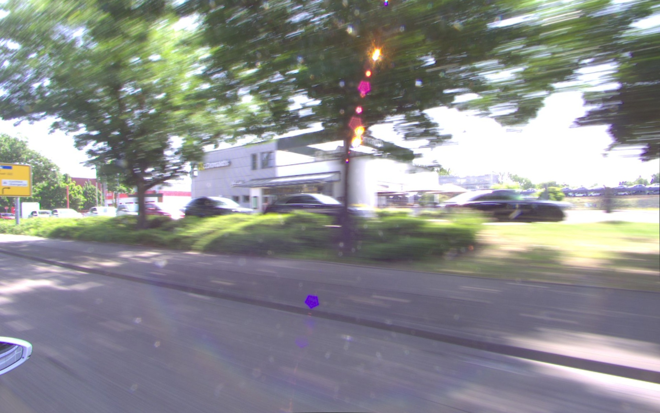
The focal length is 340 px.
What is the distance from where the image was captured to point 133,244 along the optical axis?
1408 centimetres

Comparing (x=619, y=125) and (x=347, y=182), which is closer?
(x=619, y=125)

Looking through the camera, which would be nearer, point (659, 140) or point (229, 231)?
point (659, 140)

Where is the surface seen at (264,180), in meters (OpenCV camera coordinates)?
(-6.54, -3.02, 33.38)

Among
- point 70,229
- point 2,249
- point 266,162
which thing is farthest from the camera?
point 266,162

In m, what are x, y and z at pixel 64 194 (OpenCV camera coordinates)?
(-44.24, -2.96, 56.09)

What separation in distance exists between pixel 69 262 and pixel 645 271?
579 inches

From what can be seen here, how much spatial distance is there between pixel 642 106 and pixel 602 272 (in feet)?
10.2

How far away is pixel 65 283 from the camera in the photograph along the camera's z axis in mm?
7694

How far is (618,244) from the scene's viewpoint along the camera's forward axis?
8.98 meters

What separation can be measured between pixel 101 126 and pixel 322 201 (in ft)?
30.8

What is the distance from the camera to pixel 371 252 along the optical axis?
9041 mm

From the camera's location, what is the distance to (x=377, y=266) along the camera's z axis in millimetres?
8218

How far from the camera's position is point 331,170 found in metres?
30.1

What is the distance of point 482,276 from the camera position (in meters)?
6.78

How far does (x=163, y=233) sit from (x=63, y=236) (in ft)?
31.5

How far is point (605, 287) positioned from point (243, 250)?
348 inches

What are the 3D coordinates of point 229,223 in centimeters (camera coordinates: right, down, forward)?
(-398, 39, 1330)

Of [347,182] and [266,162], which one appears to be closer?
[347,182]

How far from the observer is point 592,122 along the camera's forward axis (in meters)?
6.40

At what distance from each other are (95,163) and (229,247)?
35.7 ft

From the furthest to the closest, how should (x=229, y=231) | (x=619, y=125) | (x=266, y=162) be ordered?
(x=266, y=162), (x=229, y=231), (x=619, y=125)

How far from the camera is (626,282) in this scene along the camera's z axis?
595cm
